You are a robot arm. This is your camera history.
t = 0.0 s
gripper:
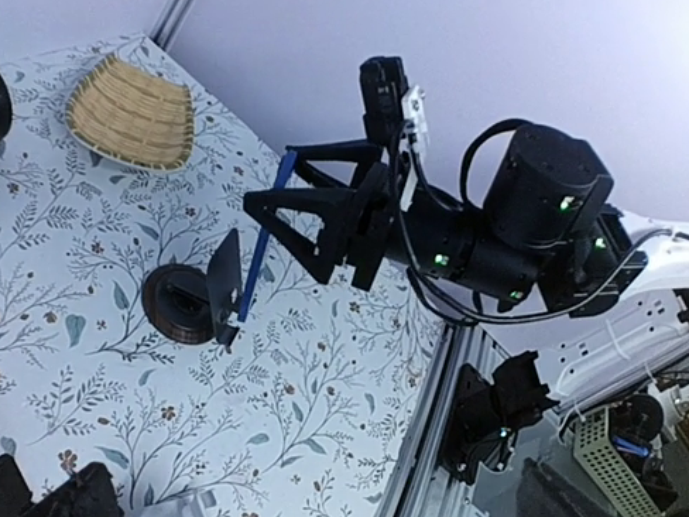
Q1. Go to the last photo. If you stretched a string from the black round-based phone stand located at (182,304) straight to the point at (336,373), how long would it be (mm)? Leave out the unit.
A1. 202

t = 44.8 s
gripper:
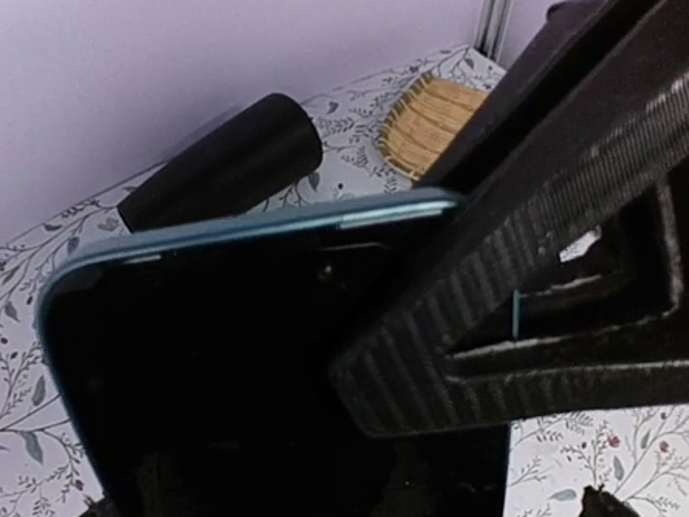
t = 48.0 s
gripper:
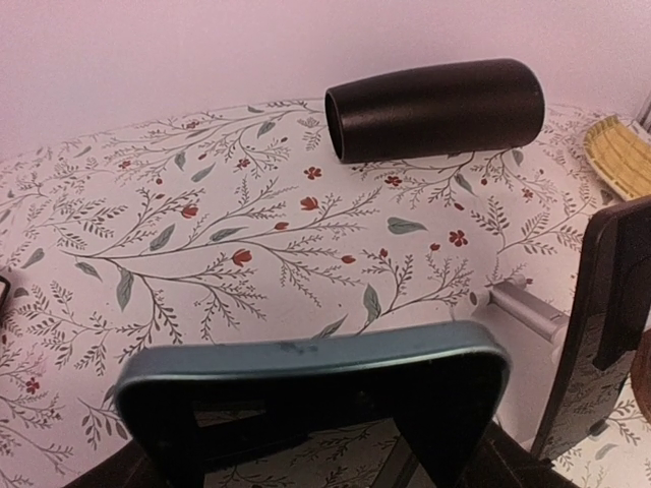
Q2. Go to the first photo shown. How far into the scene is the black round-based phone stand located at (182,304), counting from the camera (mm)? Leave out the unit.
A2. 463

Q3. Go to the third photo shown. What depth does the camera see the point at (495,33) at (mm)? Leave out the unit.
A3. 342

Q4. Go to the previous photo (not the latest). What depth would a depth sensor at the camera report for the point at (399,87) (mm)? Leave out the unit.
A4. 705

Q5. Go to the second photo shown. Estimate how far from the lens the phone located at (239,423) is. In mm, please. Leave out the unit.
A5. 77

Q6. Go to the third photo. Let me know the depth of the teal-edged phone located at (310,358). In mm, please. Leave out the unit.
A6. 56

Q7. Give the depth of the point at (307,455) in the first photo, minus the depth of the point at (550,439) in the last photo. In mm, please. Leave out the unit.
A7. 336

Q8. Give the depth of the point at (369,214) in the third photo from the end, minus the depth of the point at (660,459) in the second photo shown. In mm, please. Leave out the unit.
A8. -108

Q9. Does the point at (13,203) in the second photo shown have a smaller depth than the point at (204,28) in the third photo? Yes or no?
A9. no

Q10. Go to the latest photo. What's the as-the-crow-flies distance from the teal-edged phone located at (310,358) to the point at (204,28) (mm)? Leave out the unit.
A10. 382

